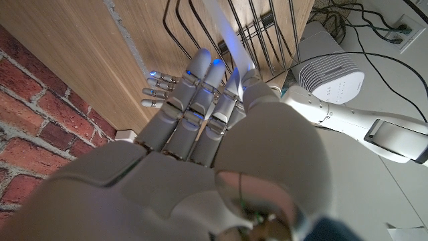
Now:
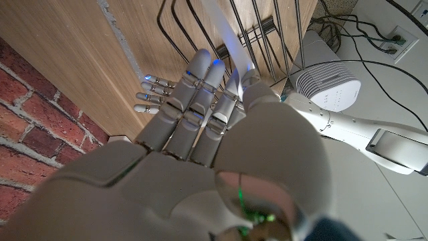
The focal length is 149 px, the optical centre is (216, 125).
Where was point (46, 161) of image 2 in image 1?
[61, 154]
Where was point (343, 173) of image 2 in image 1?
[346, 165]
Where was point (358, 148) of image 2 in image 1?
[356, 138]
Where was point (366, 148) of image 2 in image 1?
[364, 139]
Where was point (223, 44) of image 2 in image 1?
[223, 40]
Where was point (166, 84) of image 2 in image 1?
[170, 80]
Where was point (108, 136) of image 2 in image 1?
[116, 130]
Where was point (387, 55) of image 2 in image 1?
[393, 45]
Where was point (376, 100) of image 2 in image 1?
[380, 92]
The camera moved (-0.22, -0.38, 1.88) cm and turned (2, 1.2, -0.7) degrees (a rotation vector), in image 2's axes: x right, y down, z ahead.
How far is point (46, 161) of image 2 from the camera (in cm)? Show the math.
Same point in image 1: (61, 154)
Lens distortion: small
Without the rotation = (61, 154) rotated by (-2, -1.2, 0.7) degrees = (53, 158)
Parallax in x = 53 − 46 = 7 px, too small to triangulate
Estimated depth ≈ 41.4 cm
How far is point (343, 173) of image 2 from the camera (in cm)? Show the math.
Same point in image 1: (346, 165)
Lens distortion: small
Without the rotation = (346, 165) rotated by (-2, -1.2, 0.7) degrees = (341, 171)
Parallax in x = 341 − 343 = -2 px, too small to triangulate
Estimated depth ≈ 123.2 cm
